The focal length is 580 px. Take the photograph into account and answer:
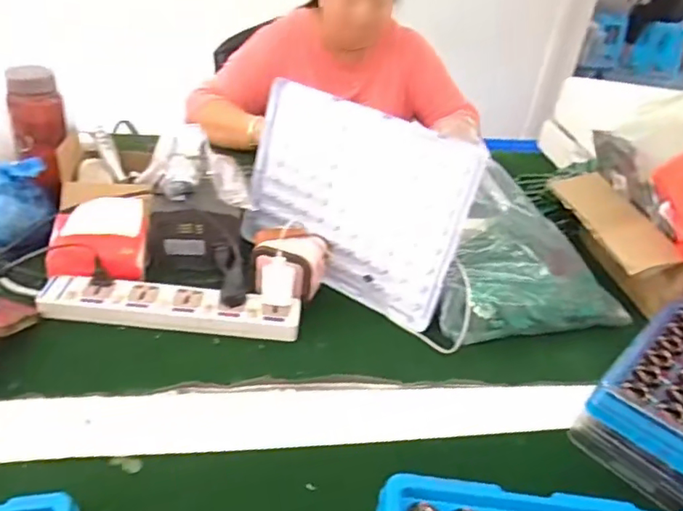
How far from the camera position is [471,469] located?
60.9cm

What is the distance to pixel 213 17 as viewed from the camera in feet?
4.947

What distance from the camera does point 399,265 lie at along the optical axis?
785 millimetres

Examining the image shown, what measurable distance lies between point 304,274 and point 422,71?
76.9cm

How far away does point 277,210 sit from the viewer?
0.887 m

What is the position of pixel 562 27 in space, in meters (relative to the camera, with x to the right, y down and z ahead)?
(0.768, -0.791, 2.003)

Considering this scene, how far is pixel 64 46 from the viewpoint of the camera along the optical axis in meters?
1.602

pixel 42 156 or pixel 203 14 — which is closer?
pixel 42 156

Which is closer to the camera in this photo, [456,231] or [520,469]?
[520,469]

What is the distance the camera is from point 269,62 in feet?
4.154

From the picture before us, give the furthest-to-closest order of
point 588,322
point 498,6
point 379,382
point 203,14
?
point 498,6 → point 203,14 → point 588,322 → point 379,382

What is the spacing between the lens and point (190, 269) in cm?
83.2

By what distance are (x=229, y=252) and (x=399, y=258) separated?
0.761ft

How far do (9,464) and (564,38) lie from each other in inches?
81.29

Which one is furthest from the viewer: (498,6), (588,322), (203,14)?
(498,6)

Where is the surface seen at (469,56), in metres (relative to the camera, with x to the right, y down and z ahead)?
(0.491, -0.761, 2.208)

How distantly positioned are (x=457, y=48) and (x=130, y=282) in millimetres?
1829

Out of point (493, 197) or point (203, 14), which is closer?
point (493, 197)

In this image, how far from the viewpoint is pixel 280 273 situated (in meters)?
0.733

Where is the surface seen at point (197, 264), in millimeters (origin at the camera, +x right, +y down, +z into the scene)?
(-208, 13, 833)

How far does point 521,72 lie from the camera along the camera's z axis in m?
2.129

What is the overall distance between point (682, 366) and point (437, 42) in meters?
1.853

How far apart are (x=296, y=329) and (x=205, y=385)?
0.441 feet
